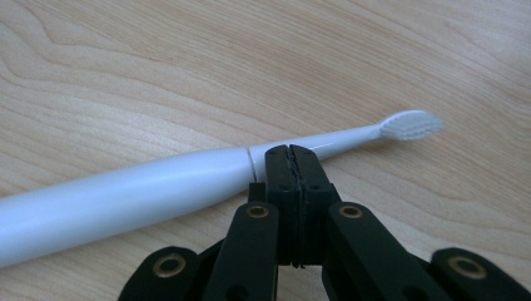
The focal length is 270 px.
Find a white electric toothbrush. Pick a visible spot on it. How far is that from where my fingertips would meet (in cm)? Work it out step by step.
Where the fingertips would meet: at (286, 166), depth ≈ 11.2 cm
White electric toothbrush: at (55, 217), depth ≈ 9.9 cm
Forward = object depth - fingertip depth = 9.9 - 11.2 = -1.3 cm
Right of the fingertips ≈ -8.6 cm
Down from the fingertips ≈ 1.8 cm
Total distance = sqrt(forward^2 + right^2 + down^2) = sqrt((-1.3)^2 + (-8.6)^2 + 1.8^2) = 8.9 cm
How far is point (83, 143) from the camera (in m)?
0.13
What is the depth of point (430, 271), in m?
0.06
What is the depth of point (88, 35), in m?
0.15
